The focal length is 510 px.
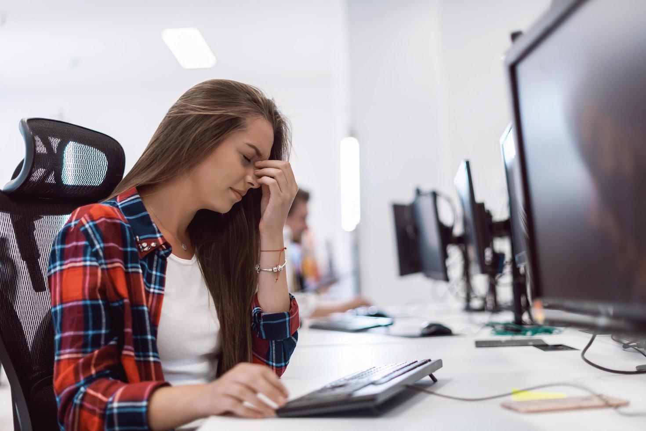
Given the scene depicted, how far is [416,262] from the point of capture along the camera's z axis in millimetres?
2336

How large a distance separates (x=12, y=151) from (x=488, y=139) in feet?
15.4

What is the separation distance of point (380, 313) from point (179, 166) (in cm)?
118

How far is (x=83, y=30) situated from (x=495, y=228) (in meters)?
4.42

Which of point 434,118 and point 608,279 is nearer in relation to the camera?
point 608,279

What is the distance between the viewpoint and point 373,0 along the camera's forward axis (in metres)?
3.60

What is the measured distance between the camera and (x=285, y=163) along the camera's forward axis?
1.19m

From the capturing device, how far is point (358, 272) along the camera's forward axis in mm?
3504

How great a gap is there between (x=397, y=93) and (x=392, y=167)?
538 mm

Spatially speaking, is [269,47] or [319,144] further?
[319,144]

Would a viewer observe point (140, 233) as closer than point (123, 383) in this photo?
No

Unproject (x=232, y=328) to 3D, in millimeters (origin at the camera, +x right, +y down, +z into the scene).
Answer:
(-184, 228, 1022)

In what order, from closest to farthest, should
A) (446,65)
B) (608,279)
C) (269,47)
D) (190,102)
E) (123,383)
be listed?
(608,279) → (123,383) → (190,102) → (446,65) → (269,47)

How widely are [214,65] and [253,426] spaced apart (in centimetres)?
550

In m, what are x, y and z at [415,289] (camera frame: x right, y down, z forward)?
(0.63, 0.50, 3.45)

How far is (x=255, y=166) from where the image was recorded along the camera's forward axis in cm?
112

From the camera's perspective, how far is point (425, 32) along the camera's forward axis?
11.8ft

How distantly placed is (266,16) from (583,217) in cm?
438

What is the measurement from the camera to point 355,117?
3.56 m

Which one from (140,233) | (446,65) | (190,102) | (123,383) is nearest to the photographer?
(123,383)

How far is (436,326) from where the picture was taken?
146cm

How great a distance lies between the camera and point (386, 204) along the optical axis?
11.5ft

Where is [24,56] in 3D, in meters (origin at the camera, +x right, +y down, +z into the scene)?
(-3.10, -1.64, 5.24)
